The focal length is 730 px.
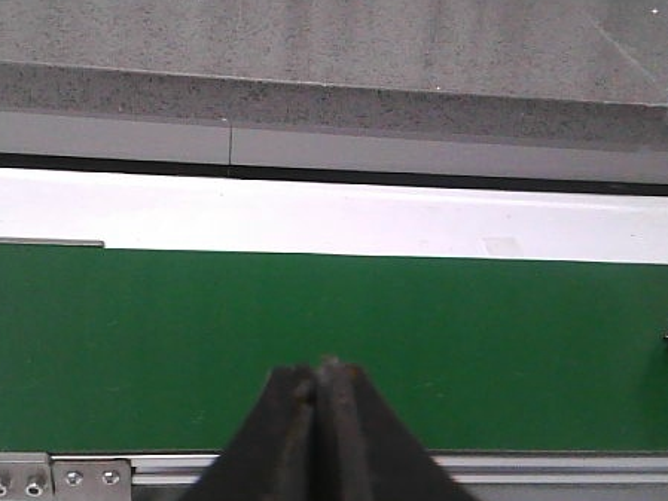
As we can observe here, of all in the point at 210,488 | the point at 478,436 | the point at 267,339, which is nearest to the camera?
the point at 210,488

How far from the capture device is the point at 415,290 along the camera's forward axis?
1.422 feet

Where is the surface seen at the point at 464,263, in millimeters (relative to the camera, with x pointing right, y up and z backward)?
(82, -8, -460)

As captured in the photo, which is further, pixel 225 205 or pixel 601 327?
pixel 225 205

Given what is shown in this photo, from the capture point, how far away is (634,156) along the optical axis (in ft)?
2.17

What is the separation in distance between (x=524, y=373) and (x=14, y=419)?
25.0cm

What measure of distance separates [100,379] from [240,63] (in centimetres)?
33.4

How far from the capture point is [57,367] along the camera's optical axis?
35.3 centimetres

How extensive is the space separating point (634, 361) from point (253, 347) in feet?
0.67

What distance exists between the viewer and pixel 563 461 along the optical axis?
34.9cm

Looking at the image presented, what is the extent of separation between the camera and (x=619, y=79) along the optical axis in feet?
2.18

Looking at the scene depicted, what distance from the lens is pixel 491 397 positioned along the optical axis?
370 mm

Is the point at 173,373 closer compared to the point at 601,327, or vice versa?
the point at 173,373

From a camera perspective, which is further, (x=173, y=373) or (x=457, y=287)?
(x=457, y=287)

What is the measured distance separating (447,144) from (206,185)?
0.21 meters

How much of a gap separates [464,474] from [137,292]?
19.8 cm

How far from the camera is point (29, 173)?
609mm

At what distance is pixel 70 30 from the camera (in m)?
0.62

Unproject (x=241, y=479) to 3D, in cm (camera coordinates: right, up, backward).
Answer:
(-1.0, -2.5, -8.1)

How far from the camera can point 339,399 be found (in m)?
0.10

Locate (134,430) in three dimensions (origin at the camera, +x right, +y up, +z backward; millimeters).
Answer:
(-90, -81, -329)

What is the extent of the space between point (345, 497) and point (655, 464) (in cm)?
31.9

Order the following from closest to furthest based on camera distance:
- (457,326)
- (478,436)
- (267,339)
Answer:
(478,436) → (267,339) → (457,326)
